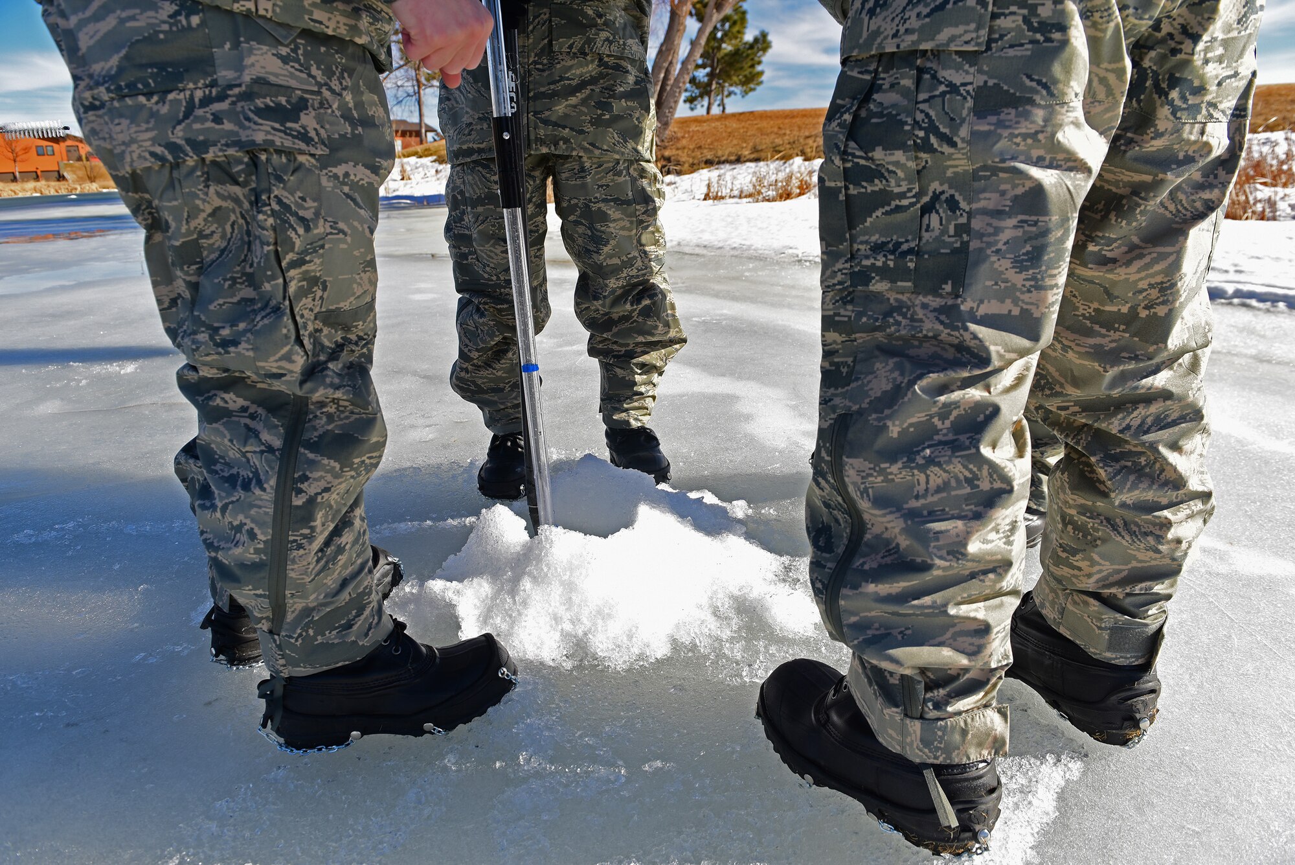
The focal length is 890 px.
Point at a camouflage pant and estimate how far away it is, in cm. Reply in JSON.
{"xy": [601, 281], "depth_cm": 173.0}
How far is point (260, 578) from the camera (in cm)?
99.3
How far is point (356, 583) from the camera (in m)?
1.059
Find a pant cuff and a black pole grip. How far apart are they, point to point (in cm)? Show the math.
Pant cuff: at (930, 731), depth ≈ 92.7 cm
Black pole grip: at (510, 161), depth ≈ 130.3 cm
Gap across the image ≈ 86.5 cm
Depth gap = 130.3 - 92.7 = 37.6 cm
Distance = √(gap across the image² + depth gap²) = √(86.5² + 37.6²) = 94.3 cm
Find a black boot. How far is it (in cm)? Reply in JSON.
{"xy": [388, 692], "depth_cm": 108.8}
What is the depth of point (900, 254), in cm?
86.5
